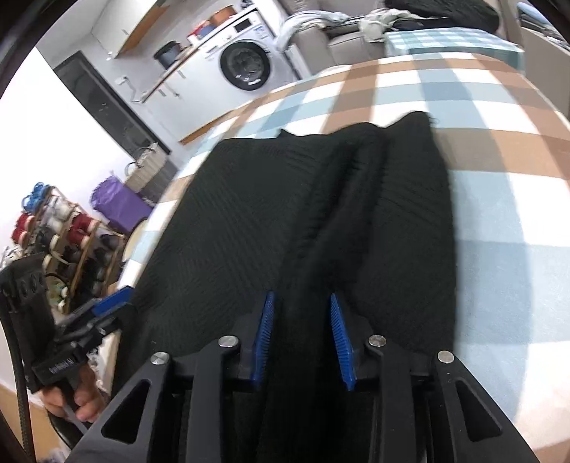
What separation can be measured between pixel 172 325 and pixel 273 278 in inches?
4.49

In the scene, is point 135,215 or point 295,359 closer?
point 295,359

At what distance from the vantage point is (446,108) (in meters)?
0.187

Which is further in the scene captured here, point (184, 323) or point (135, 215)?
point (135, 215)

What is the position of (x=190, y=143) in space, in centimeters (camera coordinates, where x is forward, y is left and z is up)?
(276.6, 129.5, 120.6)

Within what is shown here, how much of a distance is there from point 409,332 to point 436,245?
2.11 inches

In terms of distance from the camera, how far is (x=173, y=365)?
0.214 feet

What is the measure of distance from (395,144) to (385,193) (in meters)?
0.057

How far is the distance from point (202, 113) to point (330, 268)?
2.849m

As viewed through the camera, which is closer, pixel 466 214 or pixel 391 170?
pixel 466 214

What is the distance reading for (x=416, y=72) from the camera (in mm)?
264

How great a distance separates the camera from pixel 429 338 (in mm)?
89

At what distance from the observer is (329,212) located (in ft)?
0.505

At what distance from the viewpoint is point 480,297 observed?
0.302ft

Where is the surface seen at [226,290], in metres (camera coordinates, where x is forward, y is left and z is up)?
(0.169, 0.046, -0.045)

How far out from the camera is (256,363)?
0.068 meters

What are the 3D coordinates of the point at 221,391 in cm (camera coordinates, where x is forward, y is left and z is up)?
(5.2, 1.9, -4.5)

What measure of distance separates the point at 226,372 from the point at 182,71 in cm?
278.5

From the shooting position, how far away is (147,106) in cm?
226.9

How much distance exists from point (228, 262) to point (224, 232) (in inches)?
1.34

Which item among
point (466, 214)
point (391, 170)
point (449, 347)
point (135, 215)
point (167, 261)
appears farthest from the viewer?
point (135, 215)

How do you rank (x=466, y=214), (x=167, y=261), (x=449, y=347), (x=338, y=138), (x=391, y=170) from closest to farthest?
(x=449, y=347), (x=466, y=214), (x=391, y=170), (x=338, y=138), (x=167, y=261)

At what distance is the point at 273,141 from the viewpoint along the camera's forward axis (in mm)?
242
